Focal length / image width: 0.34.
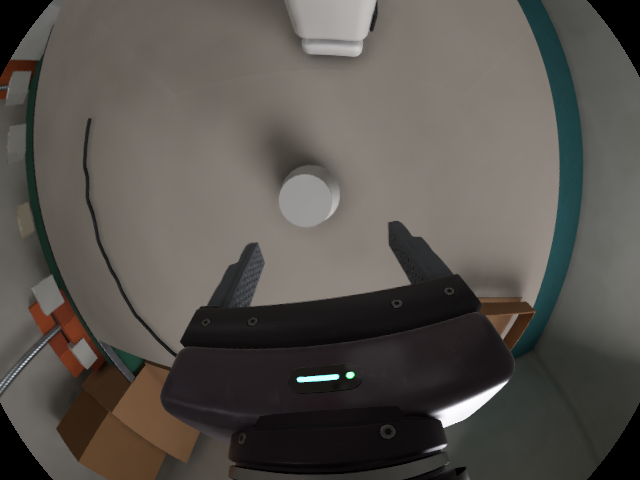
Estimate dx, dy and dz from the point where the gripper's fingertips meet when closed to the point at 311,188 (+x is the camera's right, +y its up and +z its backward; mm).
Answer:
(-11, 51, -36)

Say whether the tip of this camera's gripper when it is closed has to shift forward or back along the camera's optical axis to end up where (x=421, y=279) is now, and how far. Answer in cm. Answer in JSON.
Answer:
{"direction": "back", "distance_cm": 6.3}

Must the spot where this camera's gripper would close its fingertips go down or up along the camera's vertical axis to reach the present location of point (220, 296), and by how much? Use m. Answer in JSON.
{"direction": "down", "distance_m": 0.028}

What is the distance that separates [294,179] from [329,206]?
0.042m

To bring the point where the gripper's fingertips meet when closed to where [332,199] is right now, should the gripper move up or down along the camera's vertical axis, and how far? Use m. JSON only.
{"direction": "up", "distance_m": 0.044}

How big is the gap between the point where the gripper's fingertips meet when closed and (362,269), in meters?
0.139

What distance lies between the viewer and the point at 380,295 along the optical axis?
7.3 cm

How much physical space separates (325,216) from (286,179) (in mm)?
66

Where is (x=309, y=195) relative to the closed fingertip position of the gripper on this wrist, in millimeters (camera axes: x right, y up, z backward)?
(-13, 45, -38)

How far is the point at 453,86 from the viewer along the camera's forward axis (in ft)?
0.621

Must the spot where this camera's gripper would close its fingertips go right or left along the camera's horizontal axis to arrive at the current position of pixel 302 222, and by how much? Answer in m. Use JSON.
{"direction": "left", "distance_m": 0.020}

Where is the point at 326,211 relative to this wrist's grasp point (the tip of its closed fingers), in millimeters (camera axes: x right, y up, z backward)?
(3, 30, -42)

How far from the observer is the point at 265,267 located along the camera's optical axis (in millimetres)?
297

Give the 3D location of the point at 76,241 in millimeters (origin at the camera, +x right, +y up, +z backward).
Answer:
(-694, -4, -331)

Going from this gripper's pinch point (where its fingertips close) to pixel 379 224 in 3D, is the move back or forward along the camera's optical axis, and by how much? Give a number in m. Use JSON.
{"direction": "forward", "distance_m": 0.099}

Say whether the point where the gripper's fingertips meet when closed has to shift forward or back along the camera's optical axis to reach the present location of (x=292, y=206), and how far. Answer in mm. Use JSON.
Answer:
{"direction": "forward", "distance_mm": 43}

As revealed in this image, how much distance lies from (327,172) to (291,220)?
0.223 feet

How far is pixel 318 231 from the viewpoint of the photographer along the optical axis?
272mm

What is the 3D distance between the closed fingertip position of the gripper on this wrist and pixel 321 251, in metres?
0.118

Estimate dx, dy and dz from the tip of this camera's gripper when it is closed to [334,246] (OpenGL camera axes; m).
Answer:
(0.016, -0.006, -0.114)
